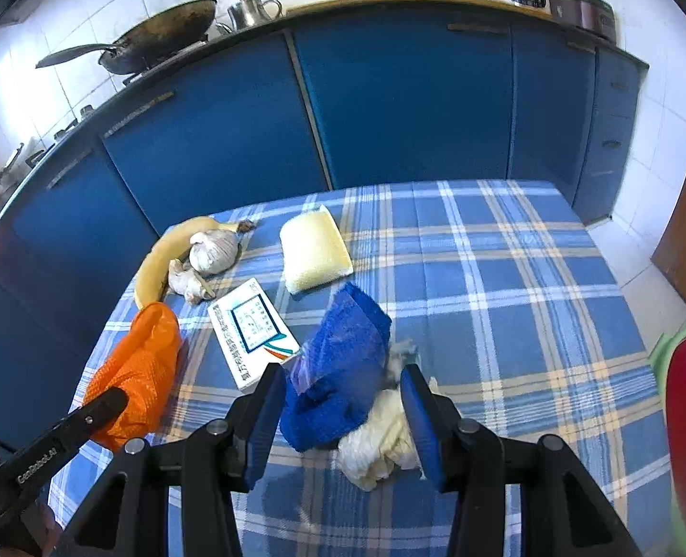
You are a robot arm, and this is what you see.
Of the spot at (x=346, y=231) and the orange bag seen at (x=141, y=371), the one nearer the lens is the orange bag seen at (x=141, y=371).
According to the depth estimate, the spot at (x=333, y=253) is 23.9 cm from the camera.
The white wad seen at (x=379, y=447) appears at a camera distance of 11.9 cm.
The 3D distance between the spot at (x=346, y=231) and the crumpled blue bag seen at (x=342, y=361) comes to 16.7 cm.
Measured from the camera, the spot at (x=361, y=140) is 52.2 cm away.
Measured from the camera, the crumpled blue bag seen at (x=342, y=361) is 13.7 cm away.
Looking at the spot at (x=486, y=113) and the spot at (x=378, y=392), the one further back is the spot at (x=486, y=113).
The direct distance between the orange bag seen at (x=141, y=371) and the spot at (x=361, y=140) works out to 51.7 cm.
